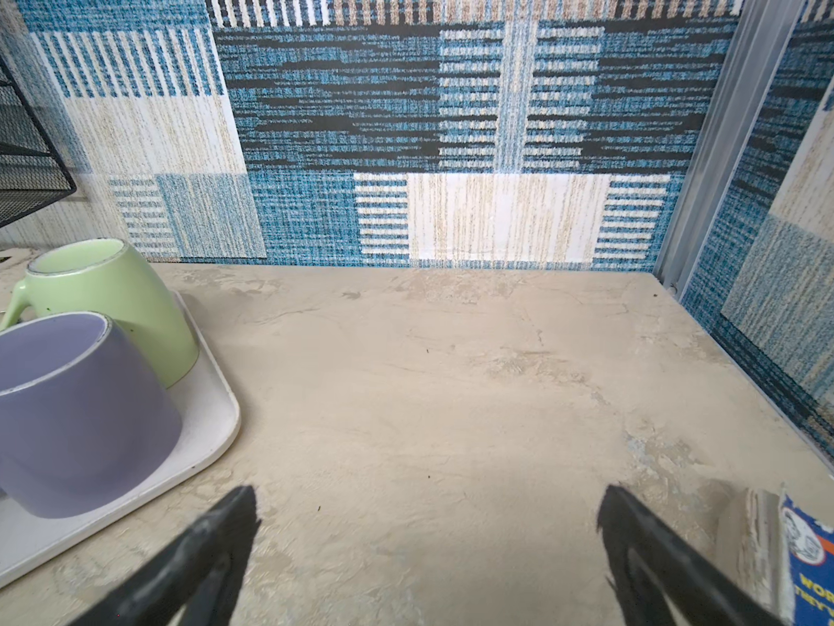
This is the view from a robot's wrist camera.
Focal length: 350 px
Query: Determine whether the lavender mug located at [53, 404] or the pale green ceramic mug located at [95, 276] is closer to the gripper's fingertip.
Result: the lavender mug
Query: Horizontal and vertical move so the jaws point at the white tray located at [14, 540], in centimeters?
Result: left by 23.8 cm, down by 11.1 cm
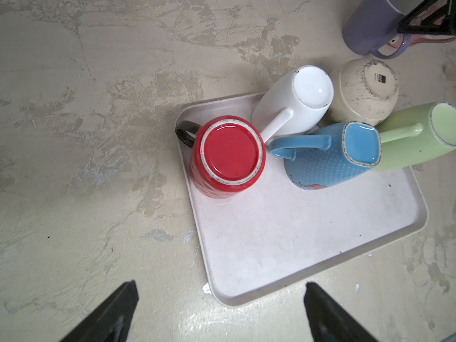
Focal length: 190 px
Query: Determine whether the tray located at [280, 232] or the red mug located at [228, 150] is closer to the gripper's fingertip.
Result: the red mug
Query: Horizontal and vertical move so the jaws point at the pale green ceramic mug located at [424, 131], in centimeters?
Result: right by 25.1 cm, up by 1.7 cm
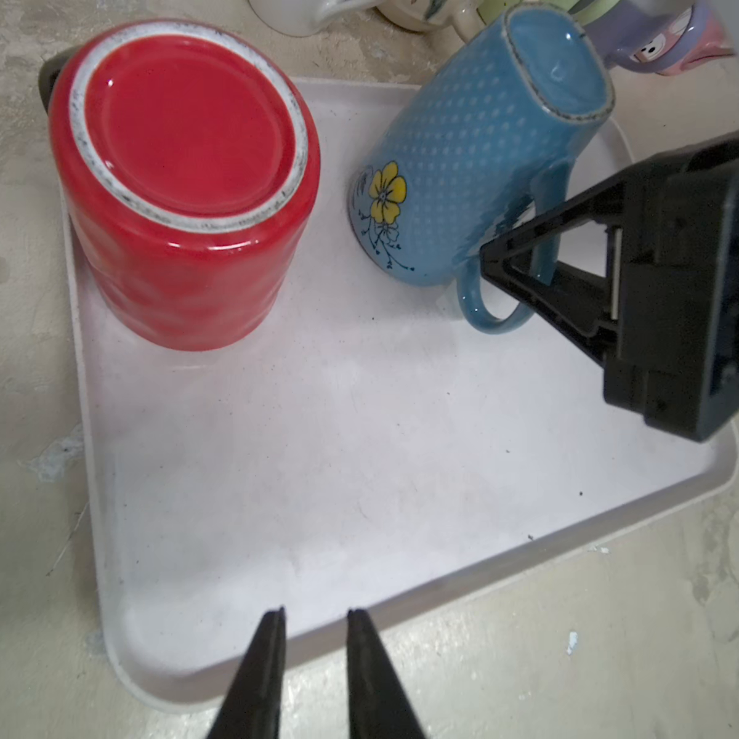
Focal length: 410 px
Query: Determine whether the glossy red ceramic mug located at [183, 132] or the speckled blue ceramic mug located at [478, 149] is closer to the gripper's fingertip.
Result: the glossy red ceramic mug
